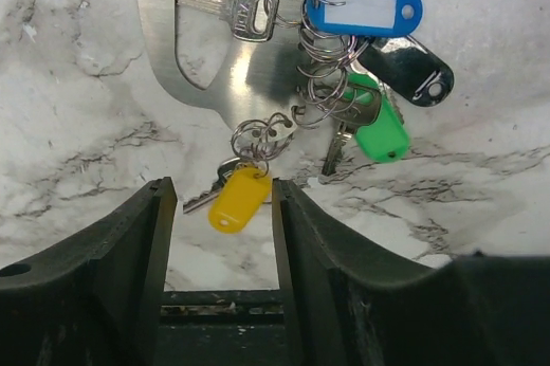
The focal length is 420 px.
Query: Suppose the yellow tag at (246, 189) gets towed away from the blue-headed key at (385, 10). Which side of the yellow tag at (246, 189) is at the front, right or left? Answer in JSON.
Result: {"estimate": "left"}
Query: Measuring how far the blue-headed key at (385, 10) is from the yellow tag at (246, 189), with the tape's end hooked on the blue-headed key at (385, 10), which way does the tape run across the photo: left or right? Answer in JSON.
Result: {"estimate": "left"}
